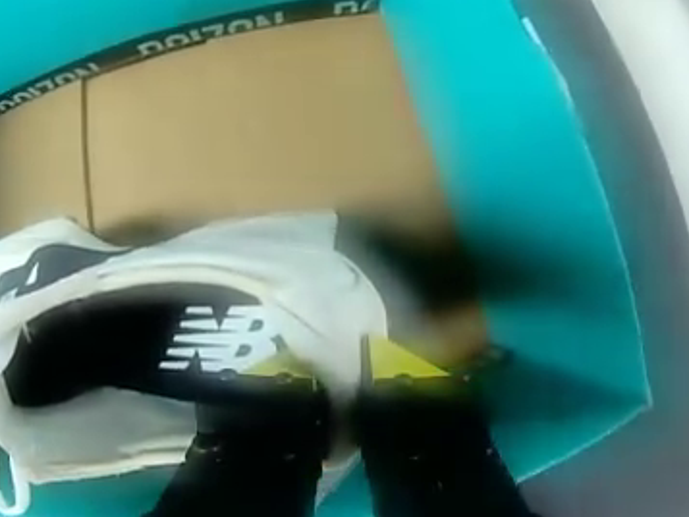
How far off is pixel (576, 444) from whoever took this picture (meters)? 0.115 meters.
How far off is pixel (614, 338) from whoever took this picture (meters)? 0.126 meters.
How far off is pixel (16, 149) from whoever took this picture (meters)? 0.254 meters.
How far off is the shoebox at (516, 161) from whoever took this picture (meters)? 0.166 meters.
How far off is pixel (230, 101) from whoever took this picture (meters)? 0.266 meters.
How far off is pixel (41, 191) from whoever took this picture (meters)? 0.255 meters.
